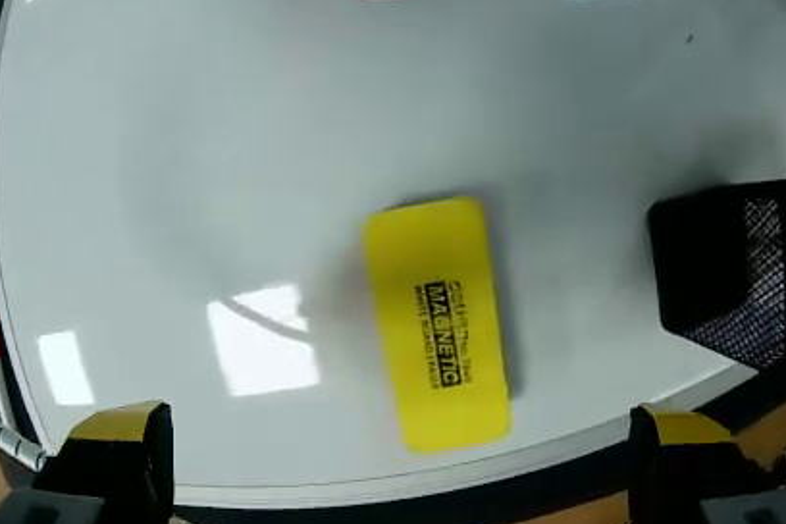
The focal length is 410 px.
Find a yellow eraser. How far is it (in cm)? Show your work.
Position in the image: (426, 251)
Edges: (380, 335), (496, 316)
Size in pixels = √((496 - 380)² + (335 - 316)²) = 118 px
Real size ≈ 4.9 cm
Depth = focal length × real size / size in pixels = 410 × 4.9 / 118 = 17.0 cm
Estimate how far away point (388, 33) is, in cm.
18.6
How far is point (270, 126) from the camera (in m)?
0.19
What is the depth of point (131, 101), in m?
0.19
